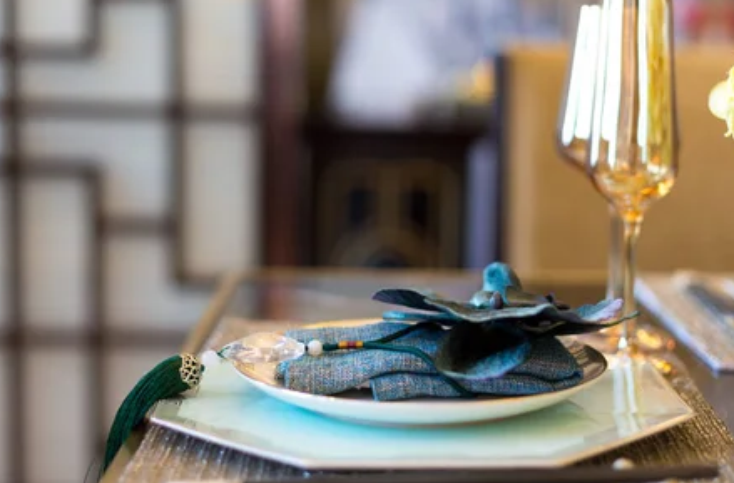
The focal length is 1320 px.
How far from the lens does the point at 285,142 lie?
252 cm

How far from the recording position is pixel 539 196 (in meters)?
1.82

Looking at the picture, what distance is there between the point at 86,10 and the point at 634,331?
5.42ft

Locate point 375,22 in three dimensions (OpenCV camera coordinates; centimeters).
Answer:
(2, -64, 384)

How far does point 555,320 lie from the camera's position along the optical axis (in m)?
0.82

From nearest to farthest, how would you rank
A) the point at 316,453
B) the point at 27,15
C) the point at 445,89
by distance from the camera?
1. the point at 316,453
2. the point at 27,15
3. the point at 445,89

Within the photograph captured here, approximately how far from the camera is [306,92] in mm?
3831

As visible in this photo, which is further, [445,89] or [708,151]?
[445,89]

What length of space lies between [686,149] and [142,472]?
1.30 metres

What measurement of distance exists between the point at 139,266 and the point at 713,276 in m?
1.37

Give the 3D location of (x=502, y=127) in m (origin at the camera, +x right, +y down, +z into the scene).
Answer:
(0.19, -0.16, 1.85)

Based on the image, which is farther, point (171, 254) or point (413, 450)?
point (171, 254)

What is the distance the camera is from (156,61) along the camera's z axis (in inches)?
97.9

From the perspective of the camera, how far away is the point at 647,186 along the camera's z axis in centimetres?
105

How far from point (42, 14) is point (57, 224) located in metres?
0.40

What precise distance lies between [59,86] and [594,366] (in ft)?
6.02

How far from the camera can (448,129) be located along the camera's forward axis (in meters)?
3.31

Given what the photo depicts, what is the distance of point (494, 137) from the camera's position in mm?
1871

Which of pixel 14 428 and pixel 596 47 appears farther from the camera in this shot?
pixel 14 428

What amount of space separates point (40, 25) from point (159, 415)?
5.95 ft

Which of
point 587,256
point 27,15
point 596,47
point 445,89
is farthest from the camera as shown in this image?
point 445,89

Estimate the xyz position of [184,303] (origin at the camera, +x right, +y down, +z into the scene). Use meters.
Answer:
(-0.35, 0.12, 2.55)

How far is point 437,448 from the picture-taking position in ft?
2.46
